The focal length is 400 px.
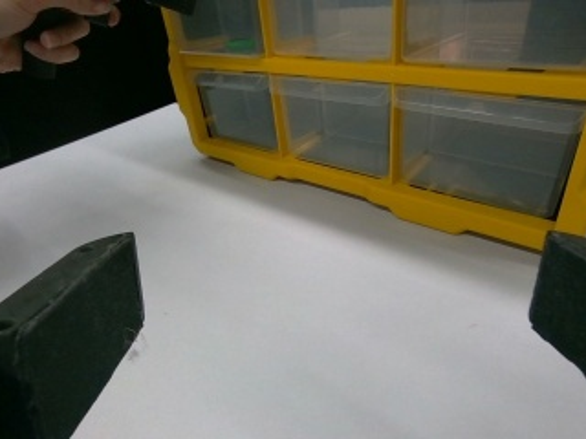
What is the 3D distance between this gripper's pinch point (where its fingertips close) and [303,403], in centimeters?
12.3

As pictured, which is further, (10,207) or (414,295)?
(10,207)

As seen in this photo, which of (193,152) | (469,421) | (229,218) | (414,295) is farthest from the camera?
(193,152)

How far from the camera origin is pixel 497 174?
0.273m

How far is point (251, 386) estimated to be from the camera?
21.2 centimetres

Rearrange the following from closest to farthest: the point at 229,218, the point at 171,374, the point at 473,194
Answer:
1. the point at 171,374
2. the point at 473,194
3. the point at 229,218

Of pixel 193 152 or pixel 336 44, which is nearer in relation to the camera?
pixel 336 44

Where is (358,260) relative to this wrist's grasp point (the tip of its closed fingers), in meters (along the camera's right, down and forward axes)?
(0.037, 0.023, 0.176)

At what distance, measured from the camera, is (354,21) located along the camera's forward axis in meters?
0.285

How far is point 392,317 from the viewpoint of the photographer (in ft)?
0.786

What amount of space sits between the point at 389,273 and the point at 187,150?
337 millimetres

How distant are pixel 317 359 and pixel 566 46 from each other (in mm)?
218

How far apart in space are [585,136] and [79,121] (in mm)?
1239

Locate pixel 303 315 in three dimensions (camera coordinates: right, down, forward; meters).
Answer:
(0.006, 0.060, 0.250)

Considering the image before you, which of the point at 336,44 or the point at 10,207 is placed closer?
the point at 336,44

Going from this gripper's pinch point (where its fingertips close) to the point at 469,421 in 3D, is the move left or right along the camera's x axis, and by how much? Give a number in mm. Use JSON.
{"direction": "right", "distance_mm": 71}

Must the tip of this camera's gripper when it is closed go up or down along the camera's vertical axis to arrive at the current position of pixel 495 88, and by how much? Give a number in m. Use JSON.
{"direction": "up", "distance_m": 0.085}

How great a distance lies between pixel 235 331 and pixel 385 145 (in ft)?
0.606

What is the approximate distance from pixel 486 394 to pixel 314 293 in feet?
0.376

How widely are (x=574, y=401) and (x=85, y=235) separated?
0.376m

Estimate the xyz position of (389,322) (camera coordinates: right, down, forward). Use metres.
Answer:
(0.057, 0.062, 0.236)

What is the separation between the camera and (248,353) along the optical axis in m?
0.231

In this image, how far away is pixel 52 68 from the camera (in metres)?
0.338

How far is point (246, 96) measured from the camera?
396 millimetres

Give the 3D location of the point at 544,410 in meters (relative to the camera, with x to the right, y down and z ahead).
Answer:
(0.117, 0.089, 0.181)

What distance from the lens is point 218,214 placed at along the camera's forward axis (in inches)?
14.47

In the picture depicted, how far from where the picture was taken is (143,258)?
0.322 meters
